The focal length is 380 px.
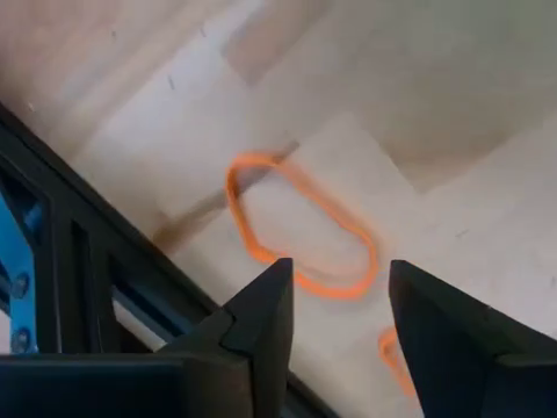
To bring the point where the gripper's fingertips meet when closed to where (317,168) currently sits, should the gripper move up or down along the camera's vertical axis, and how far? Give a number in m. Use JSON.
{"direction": "up", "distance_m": 0.035}

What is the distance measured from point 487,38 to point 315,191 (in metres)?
0.078

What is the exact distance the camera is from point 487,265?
148 mm

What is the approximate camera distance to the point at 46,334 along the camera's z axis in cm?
12.4

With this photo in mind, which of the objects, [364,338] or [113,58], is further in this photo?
[364,338]

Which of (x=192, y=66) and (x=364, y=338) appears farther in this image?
(x=364, y=338)

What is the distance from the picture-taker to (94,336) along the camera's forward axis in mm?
133

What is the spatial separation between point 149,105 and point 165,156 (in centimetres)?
2.0

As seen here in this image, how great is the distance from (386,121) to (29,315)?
136 mm

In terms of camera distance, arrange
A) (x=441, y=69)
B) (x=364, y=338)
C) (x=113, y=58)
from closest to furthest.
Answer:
(x=441, y=69) < (x=113, y=58) < (x=364, y=338)

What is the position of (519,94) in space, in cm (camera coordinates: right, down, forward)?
(7.9, -3.8, 11.8)

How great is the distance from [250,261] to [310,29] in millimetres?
98

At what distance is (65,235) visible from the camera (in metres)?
0.148

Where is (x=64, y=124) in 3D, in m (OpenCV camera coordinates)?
(-0.086, -0.034, 0.158)

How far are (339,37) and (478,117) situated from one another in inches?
2.14

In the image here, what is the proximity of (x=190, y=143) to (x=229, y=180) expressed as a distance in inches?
0.81

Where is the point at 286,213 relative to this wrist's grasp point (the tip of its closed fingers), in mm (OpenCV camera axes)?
(-14, -18, 47)

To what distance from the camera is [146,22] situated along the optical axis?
0.133 metres

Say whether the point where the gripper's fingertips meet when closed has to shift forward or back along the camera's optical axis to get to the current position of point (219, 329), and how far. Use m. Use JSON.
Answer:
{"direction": "back", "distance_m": 0.043}

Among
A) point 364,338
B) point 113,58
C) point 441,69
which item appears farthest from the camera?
point 364,338

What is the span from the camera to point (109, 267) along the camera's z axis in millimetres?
156

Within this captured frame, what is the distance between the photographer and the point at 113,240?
0.532 feet

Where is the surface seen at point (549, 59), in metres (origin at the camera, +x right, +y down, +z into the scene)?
(0.085, -0.047, 0.111)

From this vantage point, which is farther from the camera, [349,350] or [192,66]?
[349,350]

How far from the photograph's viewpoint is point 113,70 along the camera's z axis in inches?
5.64

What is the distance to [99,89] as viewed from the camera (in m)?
0.148

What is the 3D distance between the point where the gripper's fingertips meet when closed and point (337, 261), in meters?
0.054
